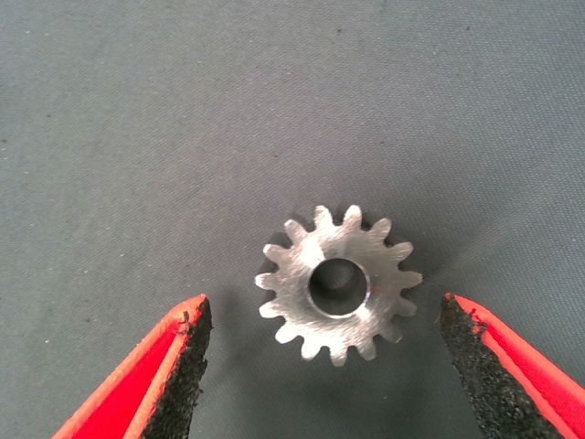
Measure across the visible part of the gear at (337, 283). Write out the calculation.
True size ≈ 3.8 cm
Endpoints: (325, 345), (353, 205)
Size in pixels = √((353 - 325)² + (345 - 205)²) = 143 px
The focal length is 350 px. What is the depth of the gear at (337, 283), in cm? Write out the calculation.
Distance = focal length × true size / size in pixels = 350 × 3.8 / 143 = 9.3 cm
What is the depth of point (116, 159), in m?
0.11
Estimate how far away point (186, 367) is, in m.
0.08
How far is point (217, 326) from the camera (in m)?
0.12
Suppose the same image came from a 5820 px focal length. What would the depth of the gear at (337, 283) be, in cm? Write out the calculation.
Distance = focal length × true size / size in pixels = 5820 × 3.8 / 143 = 154.7 cm
